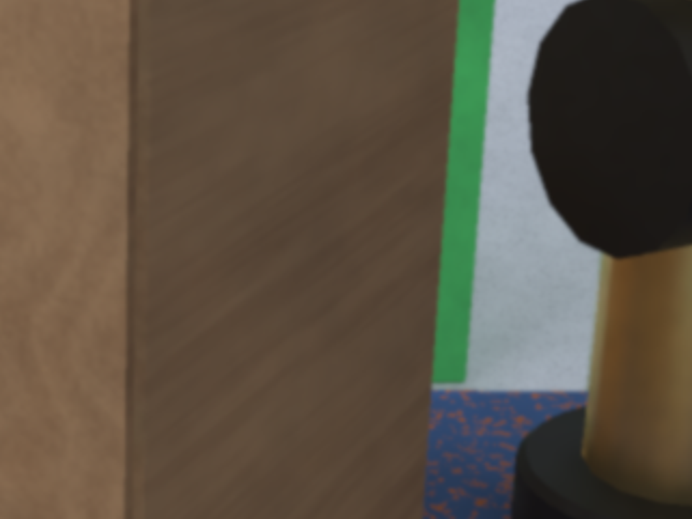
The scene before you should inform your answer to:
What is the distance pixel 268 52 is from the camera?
0.52 meters

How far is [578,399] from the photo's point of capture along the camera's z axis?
97.2 centimetres

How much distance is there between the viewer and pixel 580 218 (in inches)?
30.27

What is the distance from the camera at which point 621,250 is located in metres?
0.75

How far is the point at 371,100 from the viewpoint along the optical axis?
0.60m

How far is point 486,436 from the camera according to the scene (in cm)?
92.6
